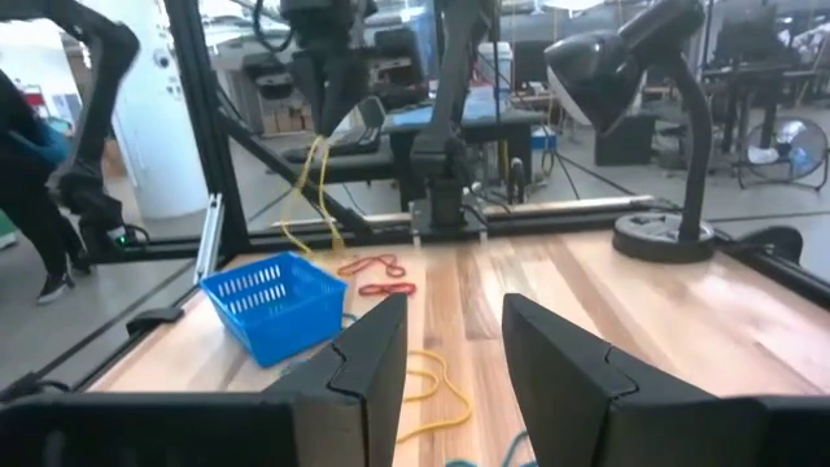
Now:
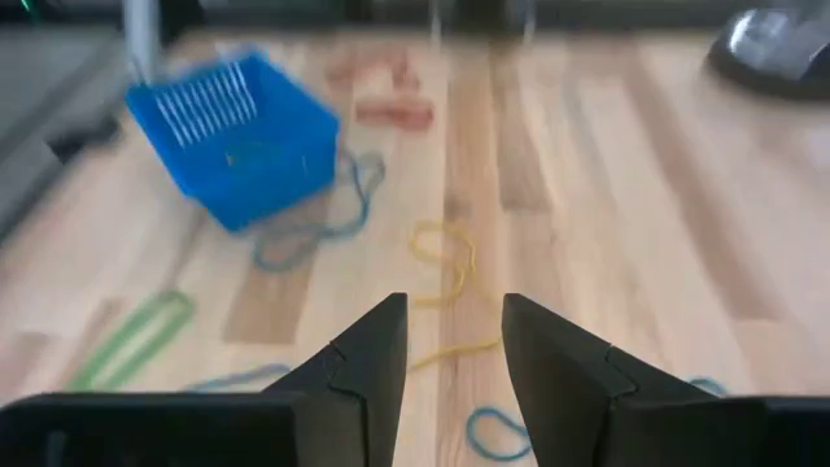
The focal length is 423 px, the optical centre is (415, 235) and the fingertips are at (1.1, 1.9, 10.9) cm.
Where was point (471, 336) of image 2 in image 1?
[444, 417]
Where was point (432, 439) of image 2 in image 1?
out of view
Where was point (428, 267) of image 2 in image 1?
[412, 377]
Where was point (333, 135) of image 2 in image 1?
[342, 297]
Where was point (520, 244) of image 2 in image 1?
[480, 360]
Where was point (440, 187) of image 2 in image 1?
[420, 329]
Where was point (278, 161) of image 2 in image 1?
[305, 306]
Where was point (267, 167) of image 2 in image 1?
[297, 310]
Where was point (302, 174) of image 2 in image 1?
[319, 321]
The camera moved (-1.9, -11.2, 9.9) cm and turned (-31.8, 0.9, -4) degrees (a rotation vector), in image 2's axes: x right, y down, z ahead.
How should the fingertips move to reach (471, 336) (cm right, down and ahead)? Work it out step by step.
In image 1: (444, 417)
Lens distortion: small
With the camera's turn undone = (444, 417) rotated by (31.8, -0.9, 4) degrees = (431, 173)
Parallax in y = 173 − 336 = -163 px
Pixels from centre = 173 − 235 = -62 px
Depth = (focal length × move down − pixels from centre × move ahead) / parallax = (423 × (-11.2) − (-62) × 9.9) / (-163) = (-4737.6 − (-613.8)) / (-163) = -4123.8 / (-163) = 25.3 cm
Right of the camera = (x − centre x) × depth / focal length = (471 − 415) × 25.3 / 423 = 3.3 cm
Down from the camera = (y − centre y) × depth / focal length = (336 − 235) × 25.3 / 423 = 6.0 cm
From the fingertips = (right, down, depth) − fingertips = (3.3, 6.0, 25.3) − (1.1, 1.9, 10.9) = (2.2, 4.1, 14.4) cm
Would the fingertips close on that exact spot? no
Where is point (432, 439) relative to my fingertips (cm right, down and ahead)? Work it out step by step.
In image 1: out of view, so can't triangulate
Depth by eye ≈ 21.7 cm
Right of the camera = (x − centre x) × depth / focal length = (432 − 415) × 21.7 / 423 = 0.9 cm
Down from the camera = (y − centre y) × depth / focal length = (439 − 235) × 21.7 / 423 = 10.5 cm
From the fingertips = (right, down, depth) − fingertips = (0.9, 10.5, 21.7) − (1.1, 1.9, 10.9) = (-0.2, 8.6, 10.8) cm
Would the fingertips close on that exact spot? no
